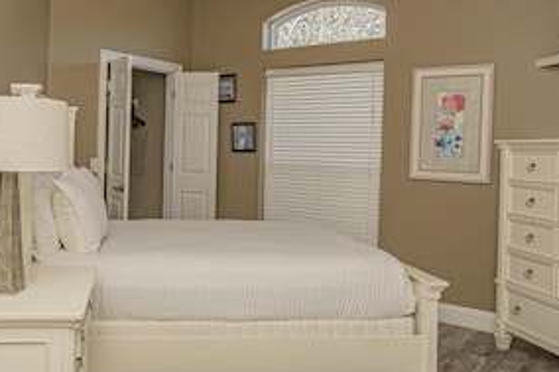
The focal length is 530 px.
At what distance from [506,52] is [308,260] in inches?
93.0

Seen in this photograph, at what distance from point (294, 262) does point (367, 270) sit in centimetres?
36

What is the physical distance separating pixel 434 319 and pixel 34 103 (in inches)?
84.3

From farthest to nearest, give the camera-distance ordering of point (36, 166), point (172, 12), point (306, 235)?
point (172, 12) > point (306, 235) > point (36, 166)

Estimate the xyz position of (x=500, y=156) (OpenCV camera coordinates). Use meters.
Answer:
(1.45, -0.22, 3.93)

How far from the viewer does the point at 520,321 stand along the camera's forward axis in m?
3.58

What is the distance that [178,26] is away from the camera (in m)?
5.21

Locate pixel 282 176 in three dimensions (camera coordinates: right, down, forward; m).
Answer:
(-0.02, -0.10, 5.11)

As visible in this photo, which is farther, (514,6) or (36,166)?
(514,6)

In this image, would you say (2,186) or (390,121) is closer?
(2,186)

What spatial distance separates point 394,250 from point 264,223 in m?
1.26

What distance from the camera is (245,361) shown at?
2.60 metres

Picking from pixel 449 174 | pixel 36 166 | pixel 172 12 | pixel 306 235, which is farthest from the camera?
pixel 172 12

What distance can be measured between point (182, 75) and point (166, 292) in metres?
3.13

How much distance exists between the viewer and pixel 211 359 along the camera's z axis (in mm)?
2554

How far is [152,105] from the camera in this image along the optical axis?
584 centimetres

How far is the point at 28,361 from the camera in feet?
5.11

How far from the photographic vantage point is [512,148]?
361 centimetres

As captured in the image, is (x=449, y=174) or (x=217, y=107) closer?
(x=449, y=174)

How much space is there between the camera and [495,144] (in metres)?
4.04

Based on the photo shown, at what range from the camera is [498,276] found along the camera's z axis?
12.3 ft

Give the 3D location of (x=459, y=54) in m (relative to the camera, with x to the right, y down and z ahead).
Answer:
(1.30, -1.00, 4.22)

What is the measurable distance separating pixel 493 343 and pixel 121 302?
2.61m
